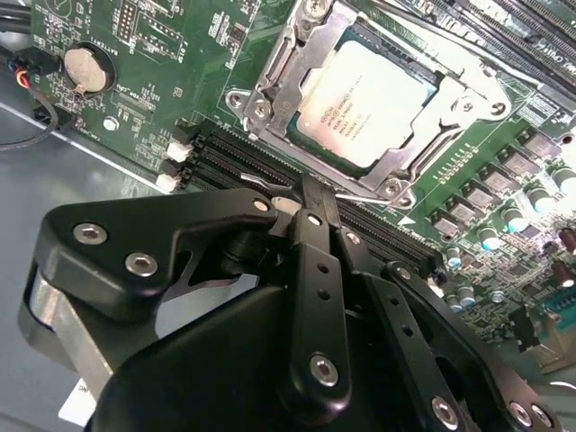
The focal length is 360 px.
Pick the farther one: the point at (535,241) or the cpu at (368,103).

the point at (535,241)

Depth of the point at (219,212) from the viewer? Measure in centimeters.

approximately 9.9 centimeters

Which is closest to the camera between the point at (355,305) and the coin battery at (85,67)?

the point at (355,305)

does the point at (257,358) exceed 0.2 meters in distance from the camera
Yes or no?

no

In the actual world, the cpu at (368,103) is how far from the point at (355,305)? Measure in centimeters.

approximately 8.3 centimeters

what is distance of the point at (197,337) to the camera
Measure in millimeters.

approximately 67 millimeters

